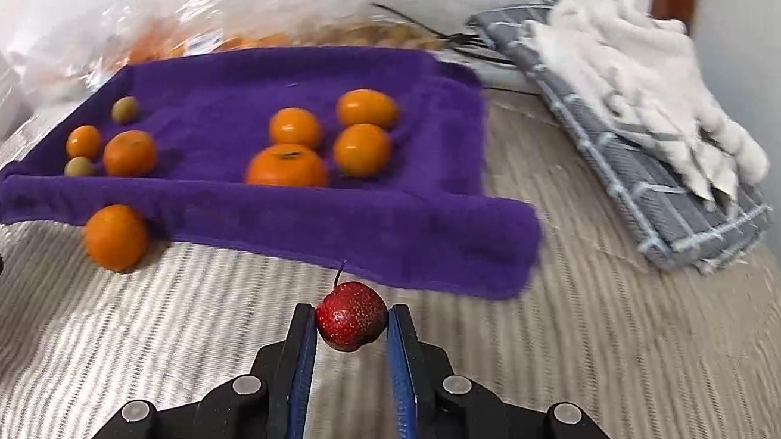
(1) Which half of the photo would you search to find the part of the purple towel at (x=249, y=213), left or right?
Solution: left
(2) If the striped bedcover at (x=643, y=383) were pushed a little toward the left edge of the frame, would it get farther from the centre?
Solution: no
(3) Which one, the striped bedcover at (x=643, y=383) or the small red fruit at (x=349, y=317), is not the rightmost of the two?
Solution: the small red fruit
